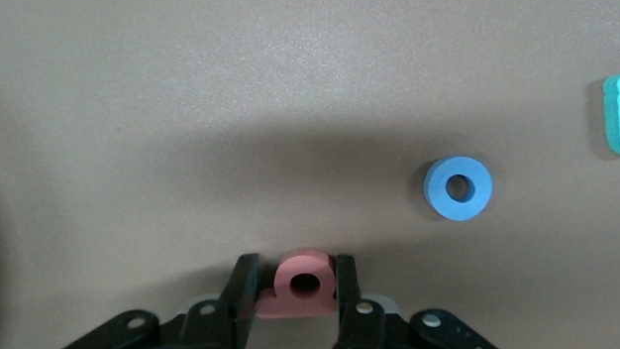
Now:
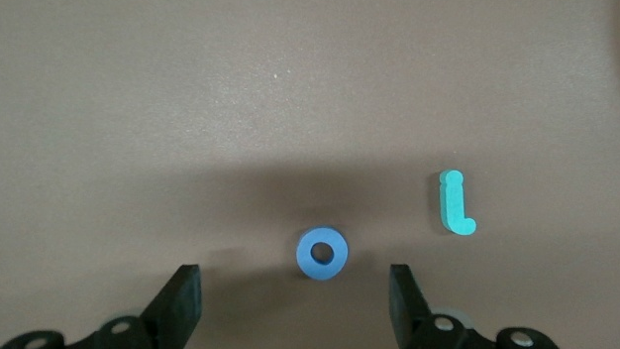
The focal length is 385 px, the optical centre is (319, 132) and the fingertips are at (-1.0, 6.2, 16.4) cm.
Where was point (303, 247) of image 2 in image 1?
[435, 183]
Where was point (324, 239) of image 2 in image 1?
[461, 170]
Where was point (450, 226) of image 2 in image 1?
out of view
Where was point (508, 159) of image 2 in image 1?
out of view
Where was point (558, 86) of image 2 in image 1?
out of view
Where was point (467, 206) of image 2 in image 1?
out of view
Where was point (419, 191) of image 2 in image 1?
[575, 106]
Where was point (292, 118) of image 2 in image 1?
[410, 26]
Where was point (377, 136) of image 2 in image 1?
[518, 38]
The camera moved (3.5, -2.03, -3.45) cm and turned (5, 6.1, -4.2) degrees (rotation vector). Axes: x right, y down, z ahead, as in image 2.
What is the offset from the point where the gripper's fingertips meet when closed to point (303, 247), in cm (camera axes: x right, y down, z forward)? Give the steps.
In image 1: (435, 183)
Lens distortion: small
With the camera's turn undone = (435, 183) rotated by (-5, -6.1, 4.2) degrees = (388, 223)
Parallax in x = 388 - 303 = 85 px
Pixels from centre = 388 - 319 = 69 px
Depth = (focal length * move right - pixels from centre * move ahead) / parallax = (385 * 3.5 - 69 * (-3.45)) / 85 = (1347.5 - (-238.05)) / 85 = 1585.55 / 85 = 18.7 cm
Right of the camera = (x - centre x) * depth / focal length = (303 - 319) * 18.7 / 385 = -0.8 cm
Down from the camera = (y - centre y) * depth / focal length = (247 - 132) * 18.7 / 385 = 5.6 cm
From the fingertips = (right, down, depth) - fingertips = (-0.8, 5.6, 18.7) - (-1.0, 6.2, 16.4) = (0.2, -0.6, 2.3) cm
Between the fingers? no
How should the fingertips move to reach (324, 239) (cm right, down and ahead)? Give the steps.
In image 1: (461, 170)
Lens distortion: small
With the camera's turn undone = (461, 170) rotated by (-5, -6.1, 4.2) degrees = (413, 211)
Parallax in x = 413 - 324 = 89 px
Pixels from centre = 413 - 319 = 94 px
Depth = (focal length * move right - pixels from centre * move ahead) / parallax = (385 * 3.5 - 94 * (-3.45)) / 89 = (1347.5 - (-324.3)) / 89 = 1671.8 / 89 = 18.8 cm
Right of the camera = (x - centre x) * depth / focal length = (324 - 319) * 18.8 / 385 = 0.2 cm
Down from the camera = (y - centre y) * depth / focal length = (239 - 132) * 18.8 / 385 = 5.2 cm
From the fingertips = (right, down, depth) - fingertips = (0.2, 5.2, 18.8) - (-1.0, 6.2, 16.4) = (1.2, -1.0, 2.4) cm
Between the fingers? no
